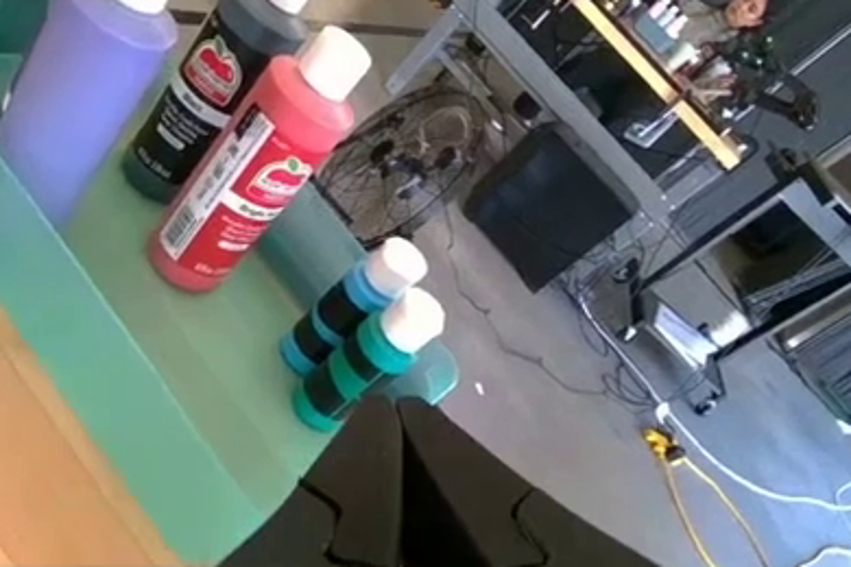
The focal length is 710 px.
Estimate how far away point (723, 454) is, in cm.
300.1
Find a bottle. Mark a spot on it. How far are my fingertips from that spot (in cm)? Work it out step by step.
Where the fingertips would meet: at (401, 428), depth ≈ 10.9 cm
Bottle: at (295, 118), depth ≈ 33.2 cm
Ahead = object depth - fingertip depth = 33.2 - 10.9 = 22.3 cm
Right of the fingertips ≈ -2.8 cm
Down from the fingertips ≈ -10.7 cm
Total distance = √(ahead² + right² + down²) = √(22.3² + (-2.8)² + (-10.7)²) = 24.9 cm
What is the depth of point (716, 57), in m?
2.996
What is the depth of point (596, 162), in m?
2.687
